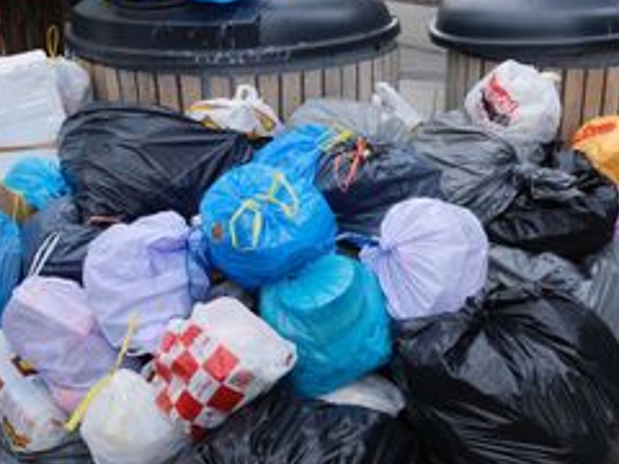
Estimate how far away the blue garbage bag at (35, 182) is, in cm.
330.8
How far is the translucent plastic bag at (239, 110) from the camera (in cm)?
338.7
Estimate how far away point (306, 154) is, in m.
3.02
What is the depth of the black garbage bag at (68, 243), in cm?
284.6
